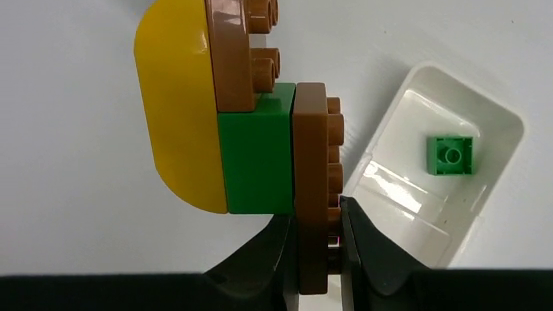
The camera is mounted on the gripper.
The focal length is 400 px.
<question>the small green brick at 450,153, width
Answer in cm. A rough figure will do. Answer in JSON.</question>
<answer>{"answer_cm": 4}</answer>
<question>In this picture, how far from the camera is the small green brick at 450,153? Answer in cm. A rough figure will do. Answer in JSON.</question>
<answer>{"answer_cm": 32}</answer>
